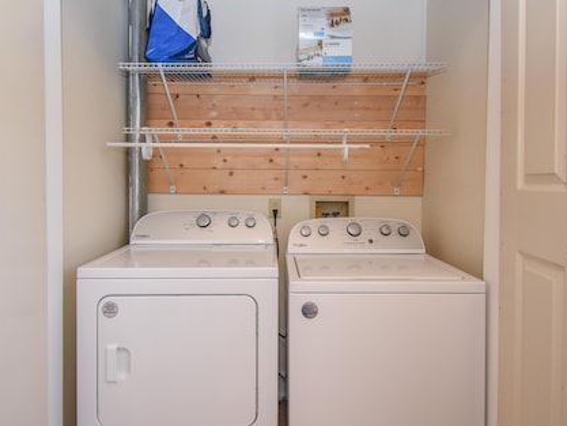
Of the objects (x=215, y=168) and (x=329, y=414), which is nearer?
(x=329, y=414)

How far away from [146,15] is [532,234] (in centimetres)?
204

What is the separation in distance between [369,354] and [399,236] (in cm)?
73

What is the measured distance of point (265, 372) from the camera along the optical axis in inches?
51.8

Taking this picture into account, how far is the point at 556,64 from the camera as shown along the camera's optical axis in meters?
0.96

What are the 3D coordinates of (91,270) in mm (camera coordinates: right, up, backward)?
(-721, -210, -1245)

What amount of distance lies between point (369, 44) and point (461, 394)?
6.06 ft

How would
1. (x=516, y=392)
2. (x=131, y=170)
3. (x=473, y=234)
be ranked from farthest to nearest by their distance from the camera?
(x=131, y=170)
(x=473, y=234)
(x=516, y=392)

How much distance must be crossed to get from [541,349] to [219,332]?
104 centimetres

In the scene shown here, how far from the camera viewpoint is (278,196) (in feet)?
6.80

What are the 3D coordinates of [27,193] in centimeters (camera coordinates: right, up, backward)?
(-84, 6, -107)

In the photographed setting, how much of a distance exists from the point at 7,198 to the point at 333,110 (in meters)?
1.64

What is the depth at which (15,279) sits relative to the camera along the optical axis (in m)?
1.04

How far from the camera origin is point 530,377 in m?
1.13

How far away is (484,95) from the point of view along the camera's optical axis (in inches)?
54.2

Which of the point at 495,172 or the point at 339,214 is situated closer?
the point at 495,172

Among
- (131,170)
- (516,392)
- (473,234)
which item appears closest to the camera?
(516,392)

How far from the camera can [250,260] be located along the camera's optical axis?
1.44m

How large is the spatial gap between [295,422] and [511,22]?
1617 millimetres

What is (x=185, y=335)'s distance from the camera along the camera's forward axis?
4.18ft

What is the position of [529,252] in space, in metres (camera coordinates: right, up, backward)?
(0.78, -0.12, -1.12)

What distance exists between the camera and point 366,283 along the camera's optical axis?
1300mm
